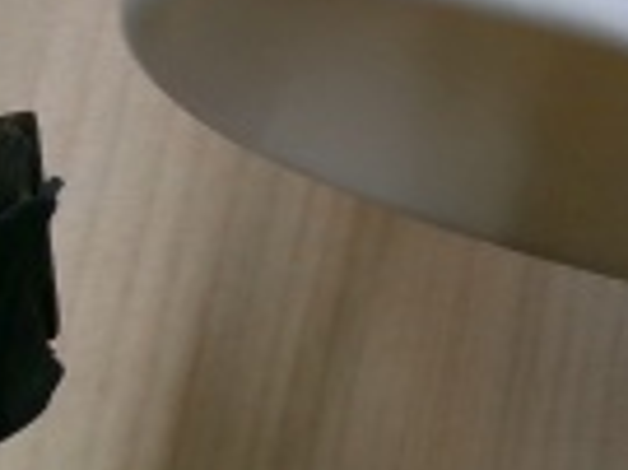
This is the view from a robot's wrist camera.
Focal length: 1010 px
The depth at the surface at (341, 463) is 6 in.
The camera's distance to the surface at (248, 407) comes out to 6 in.
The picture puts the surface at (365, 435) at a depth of 6 in.
